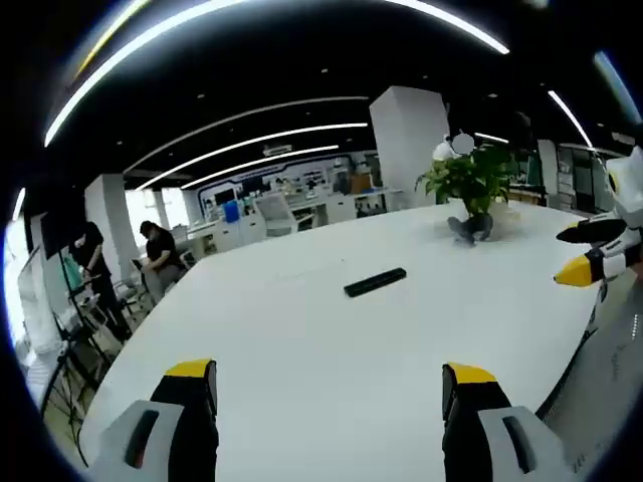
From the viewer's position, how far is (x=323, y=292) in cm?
48.0

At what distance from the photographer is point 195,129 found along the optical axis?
264.8 cm

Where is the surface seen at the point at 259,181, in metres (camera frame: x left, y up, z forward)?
(1.717, 1.816, 4.633)

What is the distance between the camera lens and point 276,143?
4.594 meters

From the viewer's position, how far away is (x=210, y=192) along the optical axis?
4516mm

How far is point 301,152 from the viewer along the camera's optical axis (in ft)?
15.356

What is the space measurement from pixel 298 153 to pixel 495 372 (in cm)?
533.0

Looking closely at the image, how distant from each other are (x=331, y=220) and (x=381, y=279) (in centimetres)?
238.5

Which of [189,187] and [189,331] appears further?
[189,187]

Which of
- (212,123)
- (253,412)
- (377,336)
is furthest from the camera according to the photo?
(212,123)

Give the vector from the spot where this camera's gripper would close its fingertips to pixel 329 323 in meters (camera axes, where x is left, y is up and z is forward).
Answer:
(0.002, -0.069, 0.247)

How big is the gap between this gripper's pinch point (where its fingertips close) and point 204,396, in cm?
8.0

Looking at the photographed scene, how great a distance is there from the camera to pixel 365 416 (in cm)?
18.9

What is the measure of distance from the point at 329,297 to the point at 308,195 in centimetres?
299.6

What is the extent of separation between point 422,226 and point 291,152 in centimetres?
476.1

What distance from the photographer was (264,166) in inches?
183.23

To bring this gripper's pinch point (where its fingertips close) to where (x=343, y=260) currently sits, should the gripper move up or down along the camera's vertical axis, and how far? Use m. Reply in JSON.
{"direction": "up", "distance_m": 0.041}

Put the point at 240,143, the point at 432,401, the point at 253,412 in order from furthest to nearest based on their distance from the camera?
the point at 240,143, the point at 253,412, the point at 432,401

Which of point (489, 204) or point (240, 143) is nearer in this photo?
point (489, 204)

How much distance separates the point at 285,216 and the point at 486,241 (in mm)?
1809

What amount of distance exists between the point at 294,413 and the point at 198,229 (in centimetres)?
314.4

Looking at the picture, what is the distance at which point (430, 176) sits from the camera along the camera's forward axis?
695mm

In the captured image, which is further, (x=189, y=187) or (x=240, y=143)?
(x=189, y=187)

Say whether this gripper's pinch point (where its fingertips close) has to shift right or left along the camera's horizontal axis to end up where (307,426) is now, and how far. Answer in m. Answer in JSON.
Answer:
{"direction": "left", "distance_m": 0.025}

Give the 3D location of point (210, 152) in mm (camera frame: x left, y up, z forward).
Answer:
(2664, 2314, 3691)

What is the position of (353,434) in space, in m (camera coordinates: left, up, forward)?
(-0.023, -0.189, 0.168)

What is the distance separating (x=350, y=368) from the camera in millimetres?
265
